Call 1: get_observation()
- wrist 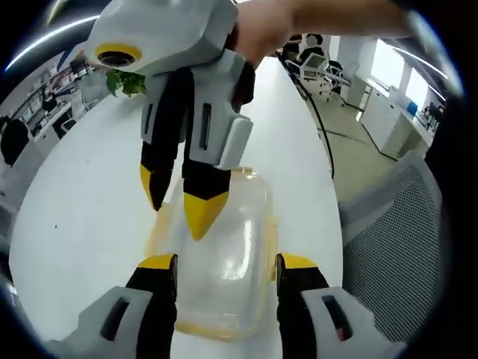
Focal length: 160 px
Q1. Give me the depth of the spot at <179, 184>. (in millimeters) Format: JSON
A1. {"result_mm": 264}

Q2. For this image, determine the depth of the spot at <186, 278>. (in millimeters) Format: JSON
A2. {"result_mm": 172}

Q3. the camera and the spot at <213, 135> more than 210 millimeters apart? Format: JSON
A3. {"result": false}

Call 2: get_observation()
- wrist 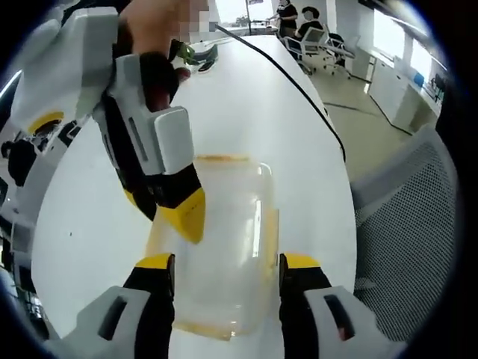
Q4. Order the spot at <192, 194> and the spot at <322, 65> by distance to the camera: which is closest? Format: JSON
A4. {"result": "spot at <192, 194>"}

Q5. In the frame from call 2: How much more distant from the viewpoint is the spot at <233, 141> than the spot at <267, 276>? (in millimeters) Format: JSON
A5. {"result_mm": 118}

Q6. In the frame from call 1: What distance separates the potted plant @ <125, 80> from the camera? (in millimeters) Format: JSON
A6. {"result_mm": 388}

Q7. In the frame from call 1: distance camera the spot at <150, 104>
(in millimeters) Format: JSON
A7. {"result_mm": 107}

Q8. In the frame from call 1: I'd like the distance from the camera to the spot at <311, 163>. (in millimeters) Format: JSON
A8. {"result_mm": 295}

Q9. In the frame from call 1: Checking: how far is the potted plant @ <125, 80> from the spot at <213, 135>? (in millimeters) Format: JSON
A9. {"result_mm": 591}

